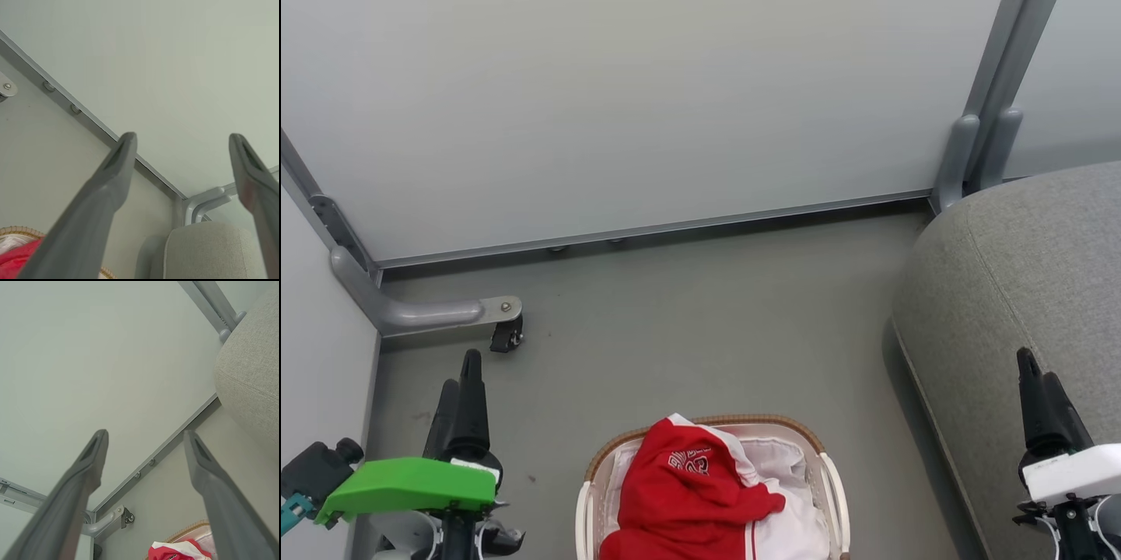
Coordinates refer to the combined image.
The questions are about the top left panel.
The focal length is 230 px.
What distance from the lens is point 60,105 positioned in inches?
30.58

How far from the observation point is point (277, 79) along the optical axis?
1.820 ft

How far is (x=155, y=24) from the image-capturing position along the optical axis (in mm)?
525

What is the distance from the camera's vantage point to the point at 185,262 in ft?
1.987

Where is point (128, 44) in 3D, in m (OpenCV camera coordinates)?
(-0.025, -0.240, 0.569)

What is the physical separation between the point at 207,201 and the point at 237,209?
0.502 ft

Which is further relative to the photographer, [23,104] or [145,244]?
[145,244]

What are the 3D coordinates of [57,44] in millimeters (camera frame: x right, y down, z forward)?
(-205, -245, 603)

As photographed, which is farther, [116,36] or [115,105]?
[115,105]

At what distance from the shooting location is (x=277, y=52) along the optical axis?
506mm

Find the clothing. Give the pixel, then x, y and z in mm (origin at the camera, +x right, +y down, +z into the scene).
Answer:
[2,275], at (-185, 186, 343)

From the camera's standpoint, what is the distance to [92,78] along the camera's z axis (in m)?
0.656

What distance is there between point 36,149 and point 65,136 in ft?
0.356

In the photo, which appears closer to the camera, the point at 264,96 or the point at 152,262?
the point at 264,96

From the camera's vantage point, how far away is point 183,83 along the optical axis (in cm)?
61.7

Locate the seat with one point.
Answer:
(204, 262)

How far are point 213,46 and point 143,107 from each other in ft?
0.884

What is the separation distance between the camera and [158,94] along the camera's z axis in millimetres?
652

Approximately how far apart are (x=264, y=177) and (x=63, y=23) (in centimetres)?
61.5
